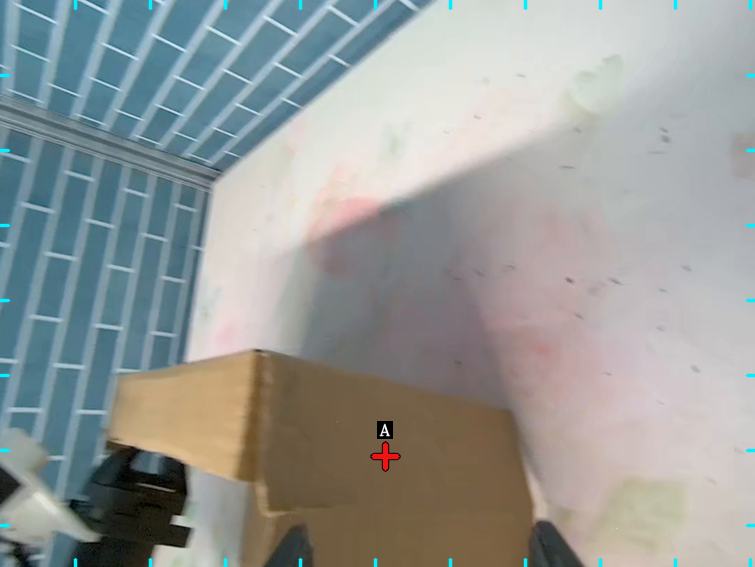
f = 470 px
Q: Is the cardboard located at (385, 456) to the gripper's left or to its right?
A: Confirmed: left.
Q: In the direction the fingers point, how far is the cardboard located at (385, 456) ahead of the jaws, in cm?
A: 8.9 cm forward.
